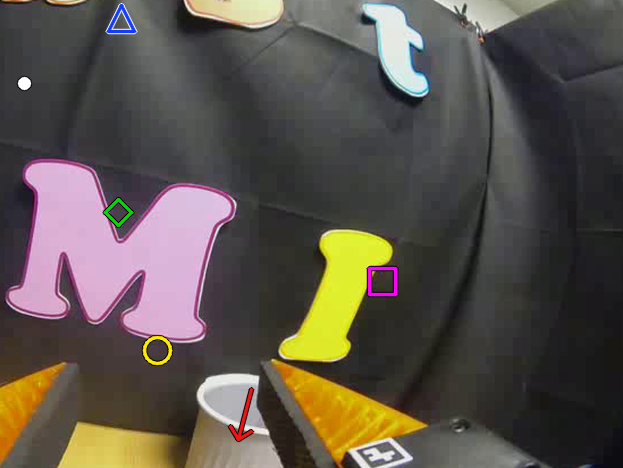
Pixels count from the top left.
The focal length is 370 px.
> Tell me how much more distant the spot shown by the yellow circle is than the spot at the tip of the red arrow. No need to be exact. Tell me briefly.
Around 150 mm deeper.
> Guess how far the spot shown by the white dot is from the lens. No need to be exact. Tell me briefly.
389 mm from the camera.
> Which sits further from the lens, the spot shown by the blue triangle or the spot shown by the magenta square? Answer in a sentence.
The farther one is the spot shown by the magenta square.
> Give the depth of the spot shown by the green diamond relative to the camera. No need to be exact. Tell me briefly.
About 488 mm.
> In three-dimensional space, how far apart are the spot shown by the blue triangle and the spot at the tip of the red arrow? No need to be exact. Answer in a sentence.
I get 760 mm.
